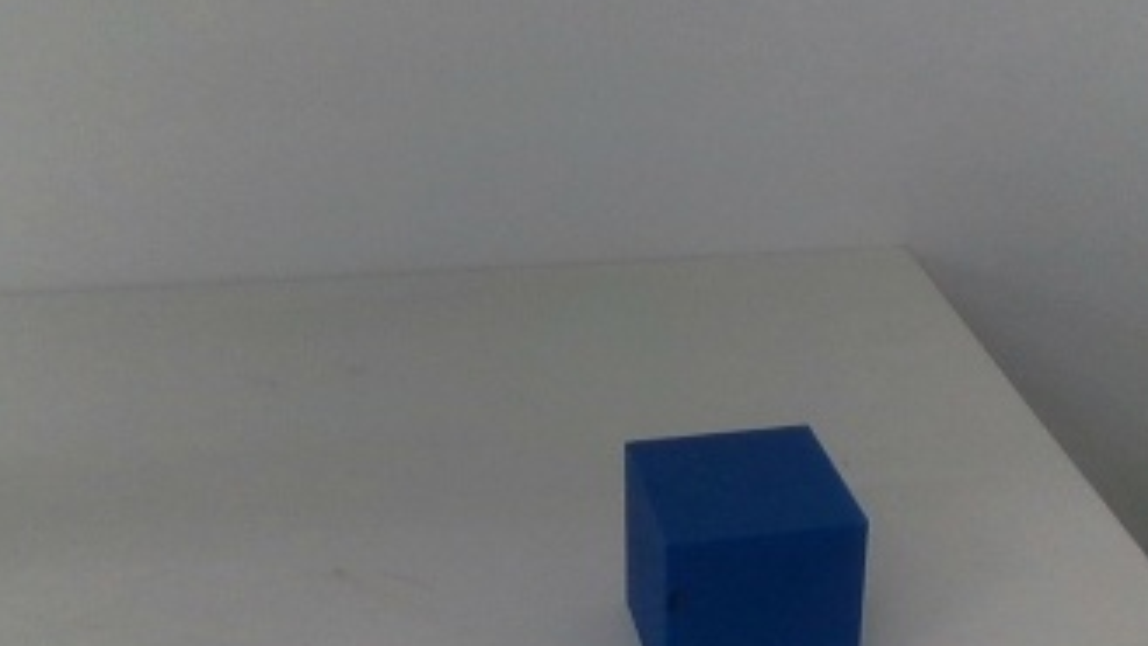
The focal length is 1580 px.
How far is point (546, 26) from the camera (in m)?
0.623
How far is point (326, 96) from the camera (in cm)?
62.6
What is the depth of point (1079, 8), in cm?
64.6
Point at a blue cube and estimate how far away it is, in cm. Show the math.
Location: (744, 522)
Edge pixels: (630, 578), (863, 556)
Apparent span = sqrt((863 - 630)**2 + (578 - 556)**2) = 234 px
True span ~ 6.1 cm
Distance from the camera = focal length * true span / apparent span = 1580 * 6.1 / 234 = 41.2 cm
